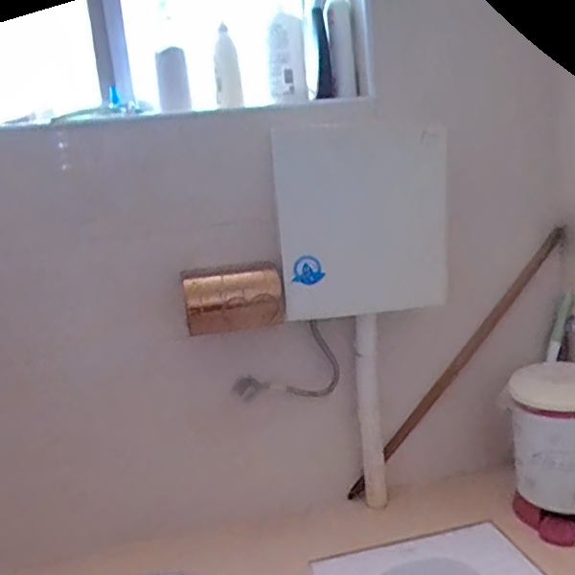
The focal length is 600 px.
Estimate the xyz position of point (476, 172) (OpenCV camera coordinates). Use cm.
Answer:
(43.5, -26.5, 137.4)

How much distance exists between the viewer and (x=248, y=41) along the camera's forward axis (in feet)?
4.59

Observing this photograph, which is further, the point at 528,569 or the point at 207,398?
the point at 207,398

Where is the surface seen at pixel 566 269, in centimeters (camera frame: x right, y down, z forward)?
(69.9, -4.4, 149.6)

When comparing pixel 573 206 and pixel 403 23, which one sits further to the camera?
pixel 573 206

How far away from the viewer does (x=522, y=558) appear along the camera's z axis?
1232 millimetres

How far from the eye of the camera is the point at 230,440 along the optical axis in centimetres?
142.7

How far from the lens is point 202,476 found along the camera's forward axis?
1439 millimetres

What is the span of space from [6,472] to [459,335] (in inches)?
45.40

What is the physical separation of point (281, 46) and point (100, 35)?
53.8cm

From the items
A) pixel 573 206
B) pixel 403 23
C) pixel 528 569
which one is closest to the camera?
pixel 528 569

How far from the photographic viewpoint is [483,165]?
1.38 metres

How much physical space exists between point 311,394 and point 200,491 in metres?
0.36

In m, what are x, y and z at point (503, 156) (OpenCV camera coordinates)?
(0.502, -0.304, 1.389)

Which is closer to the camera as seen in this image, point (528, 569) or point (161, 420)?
point (528, 569)

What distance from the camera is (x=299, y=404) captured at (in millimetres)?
1410

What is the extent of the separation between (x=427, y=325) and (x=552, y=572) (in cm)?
57.3

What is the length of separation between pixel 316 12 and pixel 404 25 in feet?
0.71

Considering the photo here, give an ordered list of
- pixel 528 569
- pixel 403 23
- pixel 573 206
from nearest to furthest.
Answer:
pixel 528 569 < pixel 403 23 < pixel 573 206

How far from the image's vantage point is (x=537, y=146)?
55.23 inches

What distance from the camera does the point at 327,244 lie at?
4.233 ft

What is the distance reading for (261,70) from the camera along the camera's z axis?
1444mm

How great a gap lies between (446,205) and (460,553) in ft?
2.46
